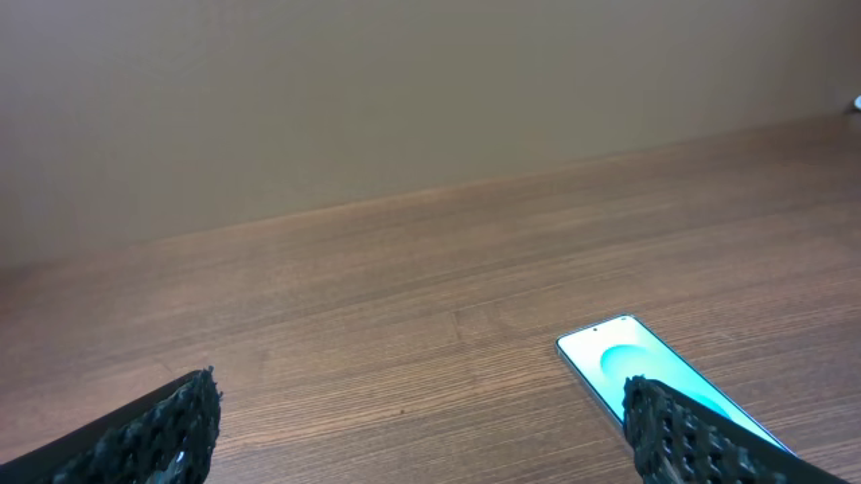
Could you estimate how far the phone near (614, 350) is from the fingertips of the gripper?
26 centimeters.
